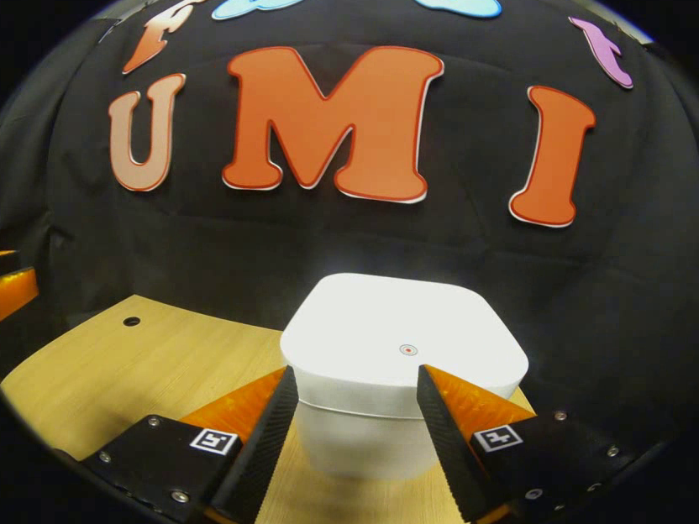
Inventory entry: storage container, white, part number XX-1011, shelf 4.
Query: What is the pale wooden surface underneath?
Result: The white container is on top of the pale wooden surface.
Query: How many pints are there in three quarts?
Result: There are six pints in three quarts.
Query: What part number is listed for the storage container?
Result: XX-1011
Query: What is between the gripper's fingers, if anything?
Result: A white container with rounded corners is between the gripper's fingers.
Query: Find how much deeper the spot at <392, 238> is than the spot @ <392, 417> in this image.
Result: 11.1 in.
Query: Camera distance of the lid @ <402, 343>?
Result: 8.1 in.
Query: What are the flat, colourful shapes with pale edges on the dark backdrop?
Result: Most of them are cut-out letters, such as a large orange M.
